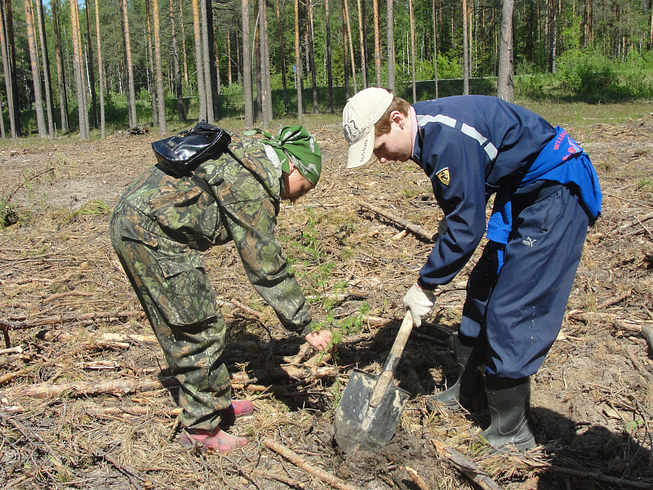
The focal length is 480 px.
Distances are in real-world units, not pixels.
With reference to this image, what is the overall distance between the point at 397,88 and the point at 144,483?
35784 millimetres

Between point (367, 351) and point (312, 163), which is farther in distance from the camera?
point (367, 351)

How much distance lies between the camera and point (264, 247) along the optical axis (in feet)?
7.48

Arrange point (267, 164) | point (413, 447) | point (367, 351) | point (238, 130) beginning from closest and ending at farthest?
point (267, 164) < point (413, 447) < point (367, 351) < point (238, 130)

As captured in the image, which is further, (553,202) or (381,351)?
(381,351)

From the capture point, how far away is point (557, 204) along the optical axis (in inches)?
89.8

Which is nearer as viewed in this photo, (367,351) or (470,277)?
(470,277)

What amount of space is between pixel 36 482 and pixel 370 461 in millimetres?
1800

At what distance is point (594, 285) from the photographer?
172 inches

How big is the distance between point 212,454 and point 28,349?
191cm

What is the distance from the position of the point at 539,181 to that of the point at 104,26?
54.4m

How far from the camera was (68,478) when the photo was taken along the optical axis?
8.49ft

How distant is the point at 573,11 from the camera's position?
41125mm

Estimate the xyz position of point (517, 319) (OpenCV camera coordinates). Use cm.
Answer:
(95, 37, 237)

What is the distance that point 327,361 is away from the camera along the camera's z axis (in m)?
3.57

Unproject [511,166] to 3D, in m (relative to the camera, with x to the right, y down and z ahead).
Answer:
(0.90, -0.38, 2.31)

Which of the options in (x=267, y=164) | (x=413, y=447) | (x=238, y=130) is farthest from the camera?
(x=238, y=130)

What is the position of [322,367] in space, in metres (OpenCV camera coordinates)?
(-0.03, 0.88, 3.42)

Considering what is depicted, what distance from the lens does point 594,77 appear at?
27.4 m

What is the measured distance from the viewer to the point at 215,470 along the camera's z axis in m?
2.71

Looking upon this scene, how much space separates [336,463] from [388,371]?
605mm

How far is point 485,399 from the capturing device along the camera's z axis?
3133 millimetres

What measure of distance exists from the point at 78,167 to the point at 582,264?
36.6ft
